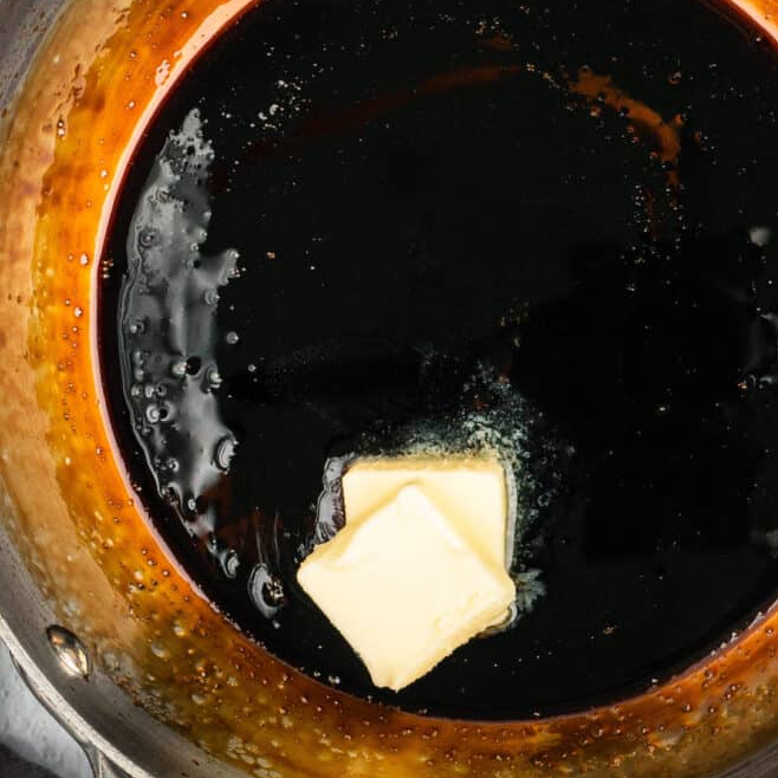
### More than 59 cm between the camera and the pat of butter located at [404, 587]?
no

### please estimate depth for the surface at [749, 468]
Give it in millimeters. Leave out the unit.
449

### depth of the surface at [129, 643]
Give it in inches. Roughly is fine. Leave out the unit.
18

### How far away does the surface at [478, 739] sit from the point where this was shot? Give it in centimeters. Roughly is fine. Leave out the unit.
46

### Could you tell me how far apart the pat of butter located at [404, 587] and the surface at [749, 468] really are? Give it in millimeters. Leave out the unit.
88

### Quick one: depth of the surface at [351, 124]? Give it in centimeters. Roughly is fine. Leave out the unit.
45

